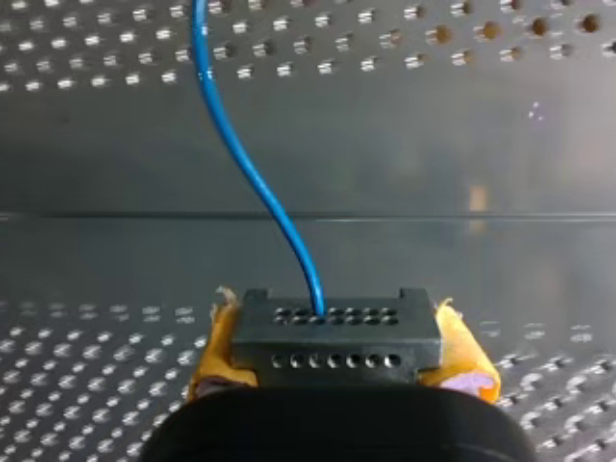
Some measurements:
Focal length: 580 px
- the spot at x=378, y=289/the black connector block seen at x=335, y=333 farther from lens: spot at x=378, y=289
- the spot at x=283, y=355 distance from viewpoint (mm): 113
- dist the spot at x=335, y=22 to the black connector block seen at x=335, y=333 (mm): 189
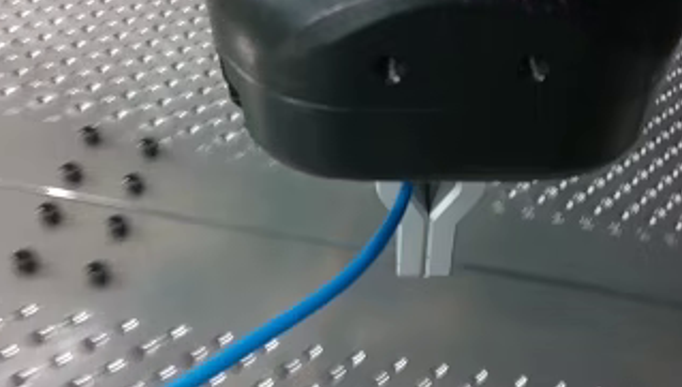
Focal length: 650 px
- the spot at x=287, y=347/the spot at x=550, y=261 farther from lens: spot at x=550, y=261
- the spot at x=90, y=3 distance from viewpoint (mm): 459
- dist the spot at x=18, y=197 to the spot at x=302, y=264 (mm): 137
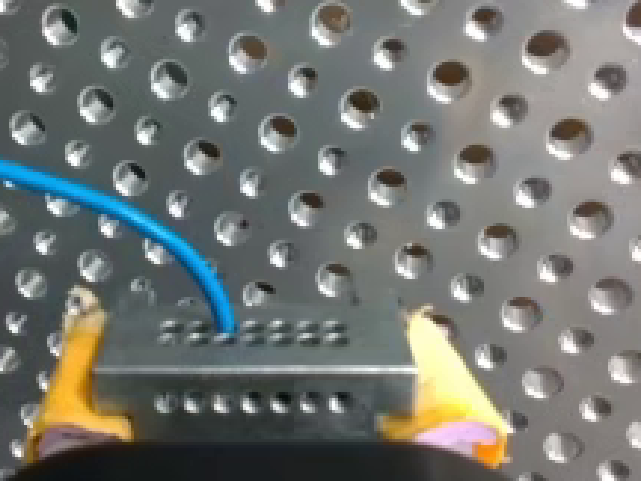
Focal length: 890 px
- the small grey connector seen at x=259, y=384/the spot at x=188, y=161 farther from lens: spot at x=188, y=161
- the spot at x=333, y=84 distance from viewpoint (mm): 201
- dist the spot at x=333, y=135 to the small grey connector seen at x=259, y=384 (mm): 105
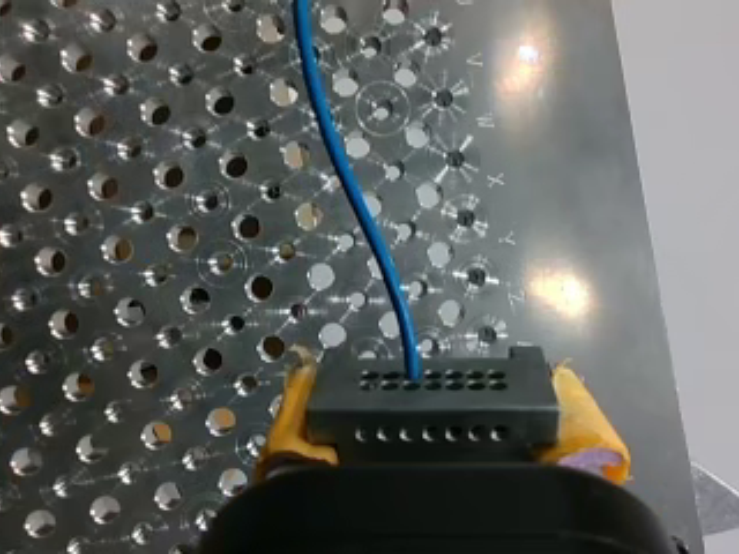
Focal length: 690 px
- the spot at x=257, y=451/the black connector seen at x=433, y=400 farther from lens: spot at x=257, y=451
- the spot at x=259, y=241 distance from viewpoint (mm): 227
- dist the black connector seen at x=433, y=400 to the spot at x=723, y=61 (mm): 199
